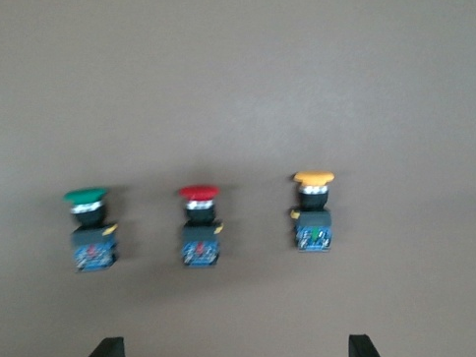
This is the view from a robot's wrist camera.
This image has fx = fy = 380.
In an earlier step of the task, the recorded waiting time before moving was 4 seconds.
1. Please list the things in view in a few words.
Green-, red- and yellow-capped button-like devices; dark gripper tips
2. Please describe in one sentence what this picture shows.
Three small button-like devices with green, red and yellow caps stand in a row on a plain grey surface, with two dark gripper tips at the lower edge.
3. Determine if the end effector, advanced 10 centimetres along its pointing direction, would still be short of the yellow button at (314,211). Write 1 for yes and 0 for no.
1
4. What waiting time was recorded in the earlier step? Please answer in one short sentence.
The recorded waiting time was 4 seconds.
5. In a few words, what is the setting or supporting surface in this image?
A plain grey surface
